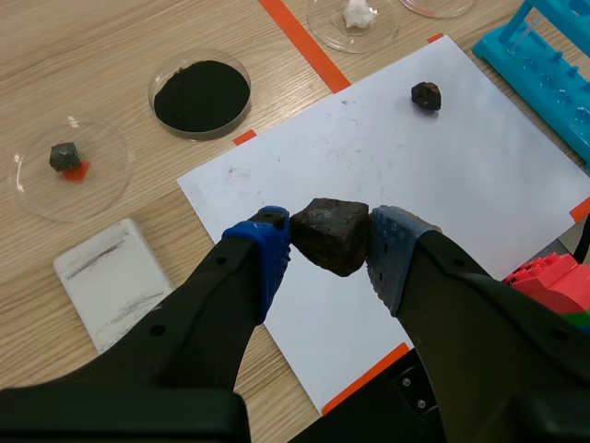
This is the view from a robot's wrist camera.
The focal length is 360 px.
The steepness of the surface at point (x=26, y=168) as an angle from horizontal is 0 degrees.
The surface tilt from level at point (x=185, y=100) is 2 degrees.
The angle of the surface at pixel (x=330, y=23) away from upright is 89 degrees.
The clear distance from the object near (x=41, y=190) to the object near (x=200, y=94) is 32 millimeters.
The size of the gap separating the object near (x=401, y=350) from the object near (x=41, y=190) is 221 millimeters.
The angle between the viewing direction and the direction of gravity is 20 degrees.
